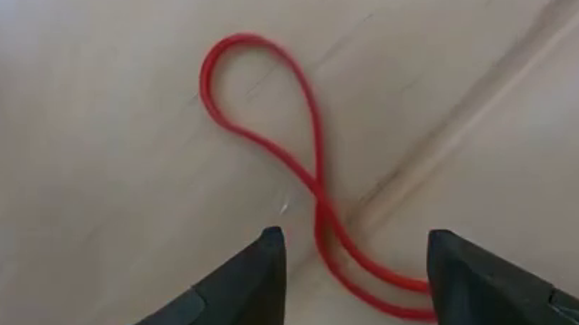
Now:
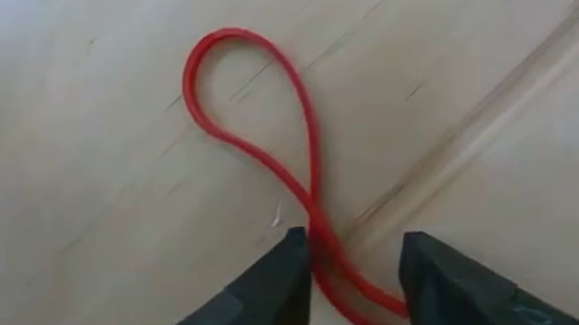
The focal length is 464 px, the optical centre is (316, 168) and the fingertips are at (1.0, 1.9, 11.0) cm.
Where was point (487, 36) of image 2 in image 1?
[467, 39]
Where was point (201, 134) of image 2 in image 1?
[216, 128]
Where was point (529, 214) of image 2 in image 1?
[511, 192]
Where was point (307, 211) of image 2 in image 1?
[314, 196]
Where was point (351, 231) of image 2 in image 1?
[353, 213]
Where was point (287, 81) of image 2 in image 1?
[293, 80]
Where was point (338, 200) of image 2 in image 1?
[341, 185]
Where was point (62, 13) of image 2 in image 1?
[84, 21]
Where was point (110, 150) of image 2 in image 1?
[132, 145]
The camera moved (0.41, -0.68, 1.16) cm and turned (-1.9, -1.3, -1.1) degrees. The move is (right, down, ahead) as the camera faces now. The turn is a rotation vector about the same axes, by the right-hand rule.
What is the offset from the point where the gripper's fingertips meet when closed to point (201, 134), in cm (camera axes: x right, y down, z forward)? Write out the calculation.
In image 1: (216, 128)
Lens distortion: small
With the camera's turn undone = (216, 128) rotated by (1.9, 1.3, 1.1) degrees = (228, 111)
Parallax in x = 228 - 201 = 27 px
Pixels from centre = 228 - 316 = -88 px
Depth = (focal length · move right - pixels from centre · move ahead) / parallax = (464 · 0.41 - (-88) · 1.16) / 27 = (190.24 - (-102.08)) / 27 = 292.32 / 27 = 10.8 cm
Right of the camera = (x - centre x) · depth / focal length = (201 - 316) · 10.8 / 464 = -2.7 cm
Down from the camera = (y - centre y) · depth / focal length = (134 - 168) · 10.8 / 464 = -0.8 cm
From the fingertips = (right, down, depth) - fingertips = (-2.7, -0.8, 10.8) - (1.0, 1.9, 11.0) = (-3.7, -2.7, -0.2) cm
Between the fingers? no
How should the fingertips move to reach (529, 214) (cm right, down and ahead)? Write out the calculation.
In image 1: (511, 192)
Lens distortion: small
With the camera's turn undone = (511, 192) rotated by (1.9, 1.3, 1.1) degrees = (523, 181)
Parallax in y = 181 - 214 = -33 px
Pixels from centre = 181 - 168 = 13 px
Depth = (focal length · move down - pixels from centre · move ahead) / parallax = (464 · (-0.68) - 13 · 1.16) / (-33) = (-315.52 - 15.08) / (-33) = -330.6 / (-33) = 10.0 cm
Right of the camera = (x - centre x) · depth / focal length = (529 - 316) · 10.0 / 464 = 4.6 cm
Down from the camera = (y - centre y) · depth / focal length = (214 - 168) · 10.0 / 464 = 1.0 cm
From the fingertips = (right, down, depth) - fingertips = (4.6, 1.0, 10.0) - (1.0, 1.9, 11.0) = (3.6, -0.9, -1.0) cm
Between the fingers? maybe
